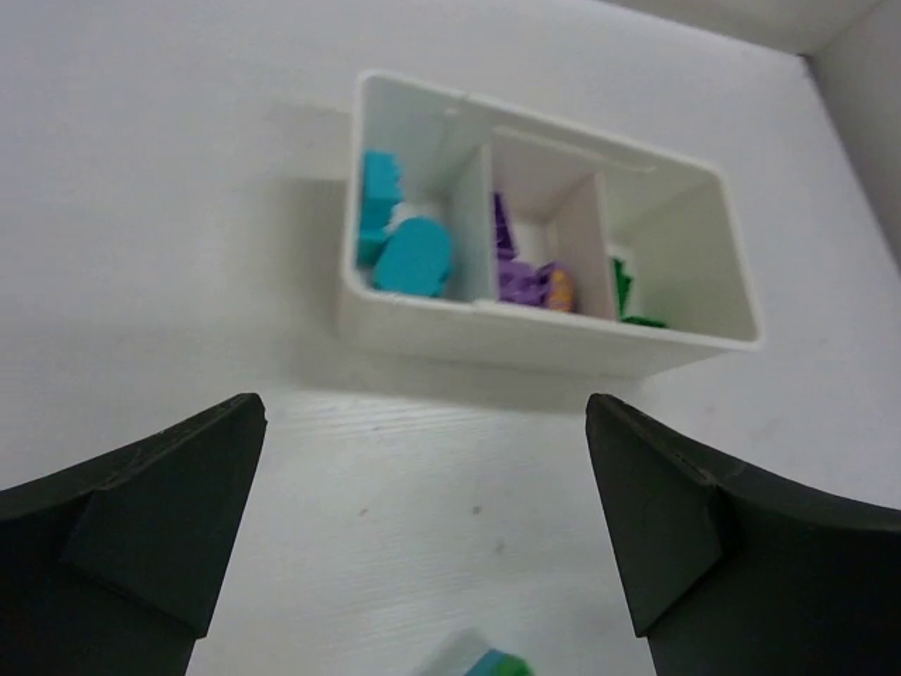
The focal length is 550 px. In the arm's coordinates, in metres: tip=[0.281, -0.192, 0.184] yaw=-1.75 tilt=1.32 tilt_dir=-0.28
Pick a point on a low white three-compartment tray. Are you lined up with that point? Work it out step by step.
Low white three-compartment tray: at (479, 337)
Where the gripper would land if it went straight down: (327, 499)
Offset right in the image ≈ 0.068 m
Offset up in the image ≈ 0.083 m
Image right, in the arm's axes = (cos(yaw), sin(yaw)) = (cos(-1.75), sin(-1.75)) = (-0.178, -0.984)
Image up, in the arm's axes = (-sin(yaw), cos(yaw)) = (0.984, -0.178)
Move = offset right * image right + offset up * image up = 0.068 * (-0.178, -0.984) + 0.083 * (0.984, -0.178) = (0.070, -0.082) m
New position = tip + move = (0.281, -0.192) + (0.070, -0.082) = (0.351, -0.274) m
Distance to move = sqrt(0.070^2 + (-0.082)^2) = 0.108 m
Lined up (within 0.02 m)? 0.108 >= 0.02, so no
